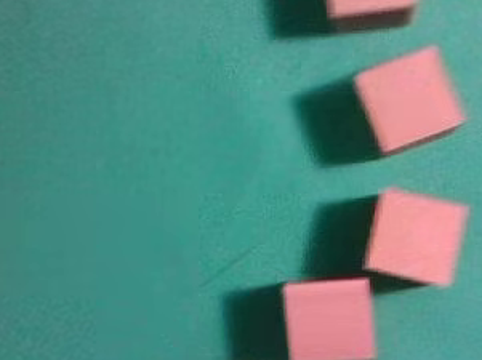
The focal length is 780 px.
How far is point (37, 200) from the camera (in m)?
0.319
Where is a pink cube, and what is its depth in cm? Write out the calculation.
Pixel: (330, 327)
Edge pixels: (286, 324), (371, 318)
Apparent size = √((371 - 286)² + (324 - 318)²) = 85 px
Physical size ≈ 3.0 cm
Depth = focal length × physical size / apparent size = 780 × 3.0 / 85 = 27.5 cm
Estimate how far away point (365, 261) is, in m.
0.284
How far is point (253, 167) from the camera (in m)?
0.313
